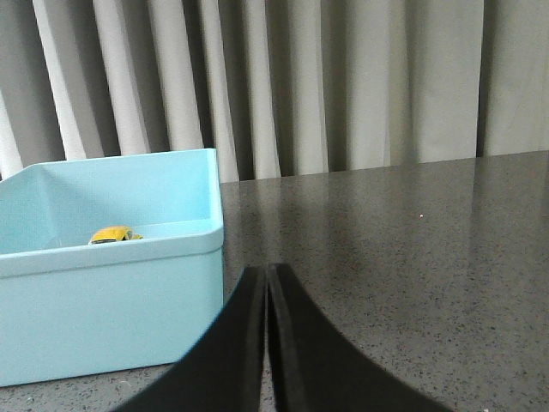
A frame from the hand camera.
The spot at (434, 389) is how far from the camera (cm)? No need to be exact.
27 cm

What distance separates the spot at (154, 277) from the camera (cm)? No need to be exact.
28 cm

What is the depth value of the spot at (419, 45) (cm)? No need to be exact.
75 cm

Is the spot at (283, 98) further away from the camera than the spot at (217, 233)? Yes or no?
yes

